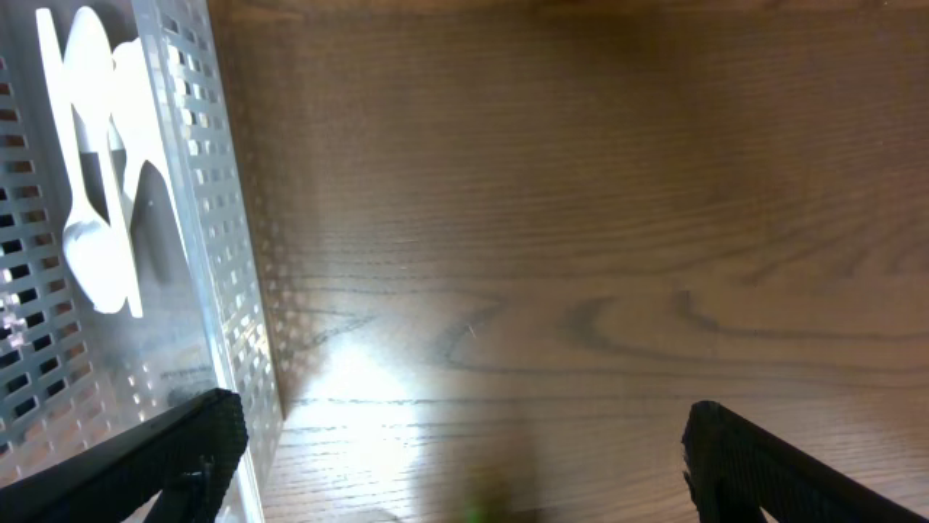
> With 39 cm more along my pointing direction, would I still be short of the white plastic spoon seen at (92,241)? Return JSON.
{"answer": false}
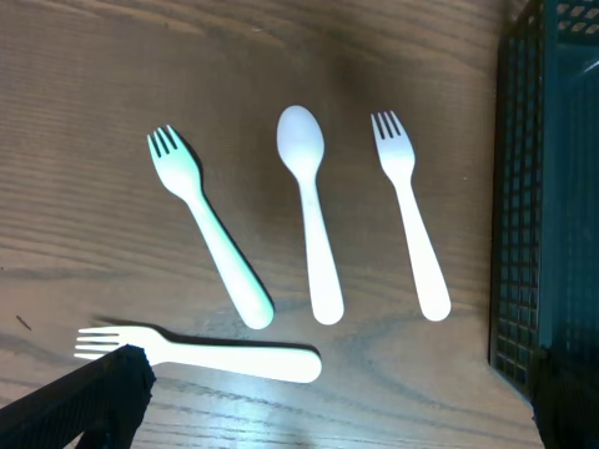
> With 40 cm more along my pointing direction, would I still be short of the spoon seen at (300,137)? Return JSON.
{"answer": false}
